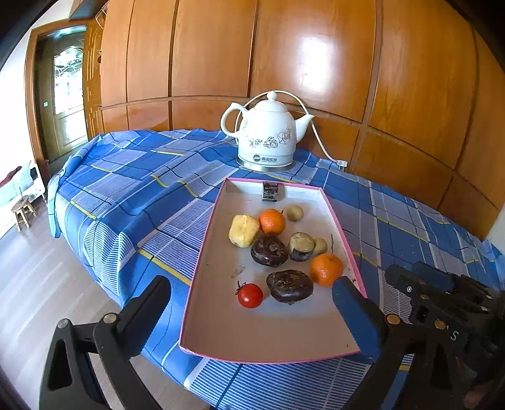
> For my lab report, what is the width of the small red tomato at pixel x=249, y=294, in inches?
around 1.1 inches
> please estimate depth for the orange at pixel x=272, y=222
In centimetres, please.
around 26.2 centimetres
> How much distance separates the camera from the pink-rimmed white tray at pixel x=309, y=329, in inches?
around 6.9 inches
